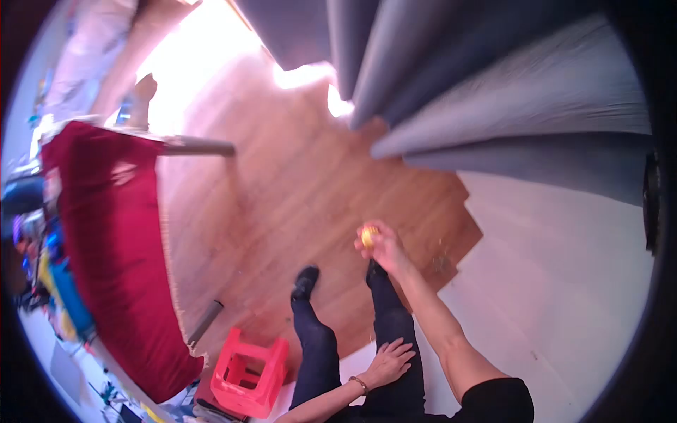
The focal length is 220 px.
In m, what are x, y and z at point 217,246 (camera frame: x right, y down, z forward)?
(-0.558, 0.225, 0.967)

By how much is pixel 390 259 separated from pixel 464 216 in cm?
62.3

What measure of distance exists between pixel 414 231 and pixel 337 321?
0.607m

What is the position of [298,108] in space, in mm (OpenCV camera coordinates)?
(-133, -396, 853)

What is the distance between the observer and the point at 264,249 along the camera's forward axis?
3.160ft

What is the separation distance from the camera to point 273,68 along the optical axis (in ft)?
2.639

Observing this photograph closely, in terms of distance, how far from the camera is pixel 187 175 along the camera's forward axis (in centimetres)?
88.3

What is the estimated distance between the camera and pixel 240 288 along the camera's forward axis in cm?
102.7

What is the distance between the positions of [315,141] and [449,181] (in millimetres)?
594

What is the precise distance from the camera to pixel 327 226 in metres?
0.933

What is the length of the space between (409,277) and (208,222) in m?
0.919

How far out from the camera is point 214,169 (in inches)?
34.83

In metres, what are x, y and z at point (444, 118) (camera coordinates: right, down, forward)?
(0.154, -0.113, 0.247)

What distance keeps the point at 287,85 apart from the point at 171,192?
782 mm

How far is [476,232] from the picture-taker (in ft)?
2.787

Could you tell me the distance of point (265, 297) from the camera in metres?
1.045

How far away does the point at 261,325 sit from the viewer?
1.064 m
